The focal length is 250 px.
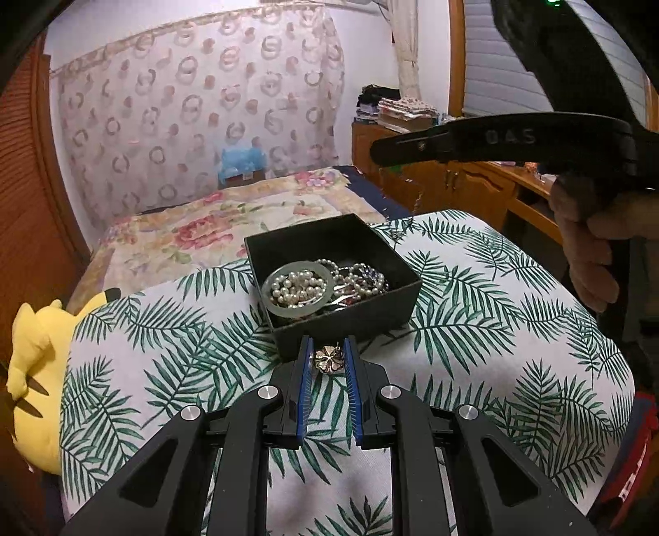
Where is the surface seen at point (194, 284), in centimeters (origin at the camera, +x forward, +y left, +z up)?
(28.0, 16.5, -0.5)

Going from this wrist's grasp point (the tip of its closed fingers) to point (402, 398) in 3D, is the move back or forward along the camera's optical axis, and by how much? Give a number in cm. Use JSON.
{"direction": "back", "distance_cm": 5.8}

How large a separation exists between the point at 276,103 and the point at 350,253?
1.901m

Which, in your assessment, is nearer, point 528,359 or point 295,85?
point 528,359

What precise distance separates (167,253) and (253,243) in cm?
81.0

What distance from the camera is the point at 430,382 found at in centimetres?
19.2

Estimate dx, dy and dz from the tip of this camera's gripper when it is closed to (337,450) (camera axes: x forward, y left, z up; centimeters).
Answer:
(2.2, -0.6, -8.7)

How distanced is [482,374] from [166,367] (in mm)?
296

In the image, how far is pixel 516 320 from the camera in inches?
9.19

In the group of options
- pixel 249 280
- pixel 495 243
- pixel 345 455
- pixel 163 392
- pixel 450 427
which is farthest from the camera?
pixel 495 243

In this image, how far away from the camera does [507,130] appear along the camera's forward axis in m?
0.063

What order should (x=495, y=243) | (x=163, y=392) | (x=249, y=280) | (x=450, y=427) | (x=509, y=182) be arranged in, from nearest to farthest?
(x=450, y=427), (x=163, y=392), (x=249, y=280), (x=495, y=243), (x=509, y=182)

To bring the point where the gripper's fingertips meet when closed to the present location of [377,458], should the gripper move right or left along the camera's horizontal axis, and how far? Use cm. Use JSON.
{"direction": "right", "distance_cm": 3.5}

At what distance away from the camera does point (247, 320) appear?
24.3 centimetres

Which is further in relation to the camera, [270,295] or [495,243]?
[495,243]

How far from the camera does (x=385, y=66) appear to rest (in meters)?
1.610

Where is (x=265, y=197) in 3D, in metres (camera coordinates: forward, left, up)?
(1.164, 0.313, 0.406)

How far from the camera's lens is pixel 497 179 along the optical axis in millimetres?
992

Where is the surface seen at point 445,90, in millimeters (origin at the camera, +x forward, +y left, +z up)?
(1360, -875, 1427)

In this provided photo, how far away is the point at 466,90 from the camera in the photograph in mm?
1255

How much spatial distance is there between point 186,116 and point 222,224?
3.856 ft

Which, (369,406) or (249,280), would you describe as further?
(249,280)

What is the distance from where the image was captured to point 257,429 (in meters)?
0.061

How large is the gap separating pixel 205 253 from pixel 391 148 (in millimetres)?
858

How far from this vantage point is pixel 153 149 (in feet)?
4.441

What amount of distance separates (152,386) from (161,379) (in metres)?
0.013

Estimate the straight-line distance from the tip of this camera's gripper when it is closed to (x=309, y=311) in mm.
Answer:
92
